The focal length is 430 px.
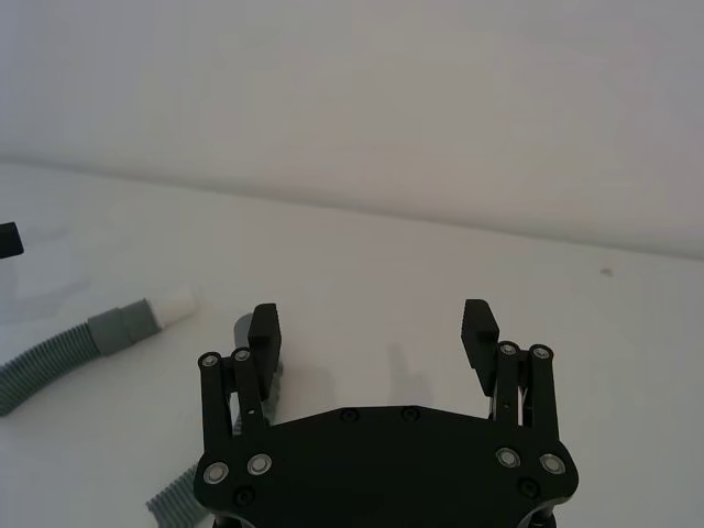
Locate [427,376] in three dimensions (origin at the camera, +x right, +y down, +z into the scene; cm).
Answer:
(4.8, 7.4, 28.4)

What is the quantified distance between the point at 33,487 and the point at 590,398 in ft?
1.080

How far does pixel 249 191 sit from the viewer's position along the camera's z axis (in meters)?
0.458

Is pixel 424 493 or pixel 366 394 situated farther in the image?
pixel 366 394

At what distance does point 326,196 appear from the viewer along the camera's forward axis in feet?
1.443

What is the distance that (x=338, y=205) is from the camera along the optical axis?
442 mm

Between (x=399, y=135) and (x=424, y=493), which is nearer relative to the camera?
(x=424, y=493)

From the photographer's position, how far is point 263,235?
38.3 centimetres

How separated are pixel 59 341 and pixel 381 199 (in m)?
0.286

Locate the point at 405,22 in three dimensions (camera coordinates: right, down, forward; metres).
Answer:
(0.038, -0.180, 0.320)

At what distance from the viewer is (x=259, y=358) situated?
15.2cm

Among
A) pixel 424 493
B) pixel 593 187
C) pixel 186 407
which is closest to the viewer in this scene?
pixel 424 493

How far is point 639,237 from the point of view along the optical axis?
0.387 meters

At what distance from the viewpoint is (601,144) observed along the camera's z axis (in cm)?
34.3

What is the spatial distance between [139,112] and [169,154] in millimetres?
48

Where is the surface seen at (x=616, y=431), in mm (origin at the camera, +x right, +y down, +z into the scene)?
(159, 102, 260)

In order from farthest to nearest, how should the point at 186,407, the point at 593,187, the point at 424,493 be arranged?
the point at 593,187 > the point at 186,407 > the point at 424,493

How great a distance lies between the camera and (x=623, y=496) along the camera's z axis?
0.236 m

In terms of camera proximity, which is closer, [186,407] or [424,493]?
[424,493]

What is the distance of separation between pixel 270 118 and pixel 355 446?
0.350m

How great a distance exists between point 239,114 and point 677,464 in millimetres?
418

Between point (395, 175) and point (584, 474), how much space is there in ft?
0.905

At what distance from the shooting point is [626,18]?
28.7cm
